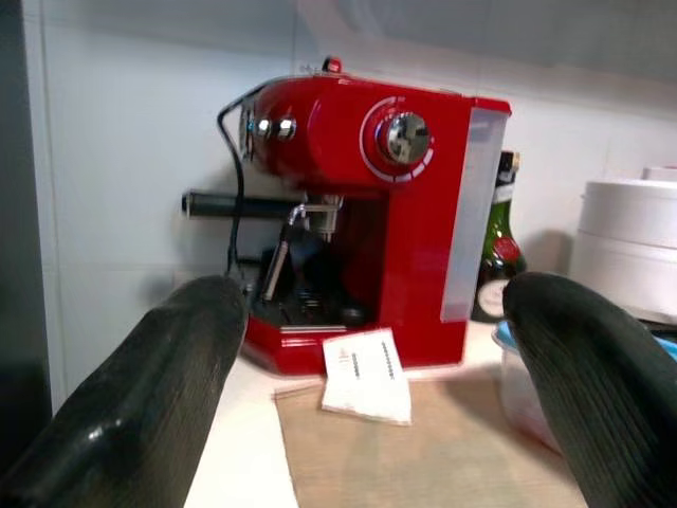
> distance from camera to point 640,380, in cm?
6 centimeters from the camera.
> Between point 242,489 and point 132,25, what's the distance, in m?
I'd say 0.50 meters.
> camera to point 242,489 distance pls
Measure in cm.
The camera is 26 centimeters from point 242,489.
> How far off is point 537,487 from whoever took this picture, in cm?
28 centimeters or so.
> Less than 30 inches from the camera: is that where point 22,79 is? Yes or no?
Yes
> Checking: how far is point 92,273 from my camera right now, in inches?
It's about 21 inches away.
